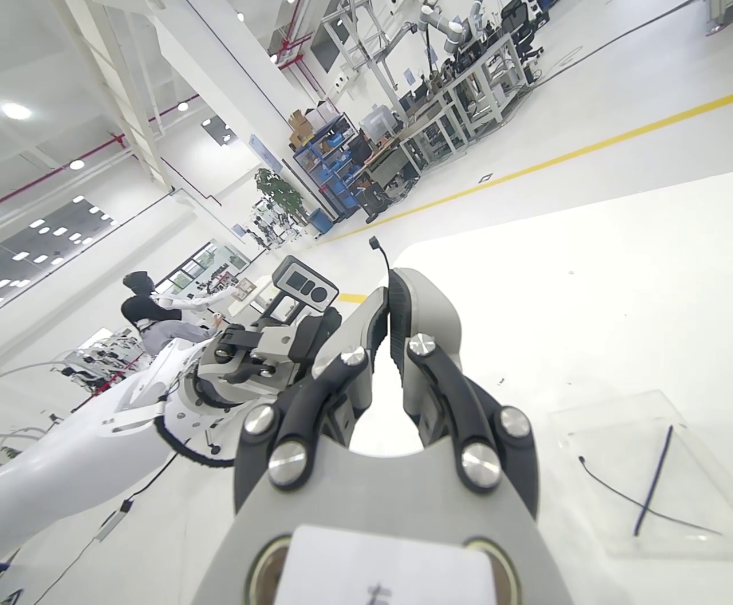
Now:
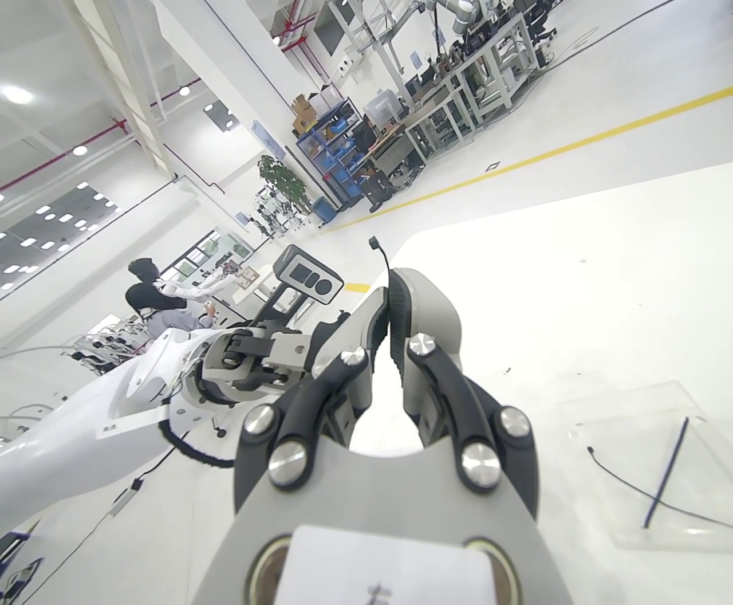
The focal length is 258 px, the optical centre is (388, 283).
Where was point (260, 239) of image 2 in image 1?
[256, 251]
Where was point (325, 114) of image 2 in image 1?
[321, 128]
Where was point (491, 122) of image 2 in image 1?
[483, 136]
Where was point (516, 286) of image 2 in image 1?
[508, 297]
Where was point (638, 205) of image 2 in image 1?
[621, 219]
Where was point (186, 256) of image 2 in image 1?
[182, 269]
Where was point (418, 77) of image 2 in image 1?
[411, 92]
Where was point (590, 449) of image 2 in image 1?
[581, 458]
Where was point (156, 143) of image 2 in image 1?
[154, 157]
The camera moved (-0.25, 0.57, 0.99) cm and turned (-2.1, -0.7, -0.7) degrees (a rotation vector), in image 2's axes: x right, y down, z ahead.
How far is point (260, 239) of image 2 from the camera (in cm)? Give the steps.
Same point in image 1: (256, 251)
Lens distortion: small
Corrected for the turn = (256, 251) rotated by (2.1, 0.7, 0.7) degrees = (260, 240)
Parallax in y = 240 - 239 = 1 px, too small to triangulate
Estimated depth ≈ 609.5 cm
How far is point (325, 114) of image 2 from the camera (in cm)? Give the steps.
Same point in image 1: (321, 128)
Lens distortion: small
Corrected for the turn = (321, 128) rotated by (2.1, 0.7, 0.7) degrees = (325, 115)
Parallax in y = 115 - 114 = 1 px, too small to triangulate
Estimated depth ≈ 392.0 cm
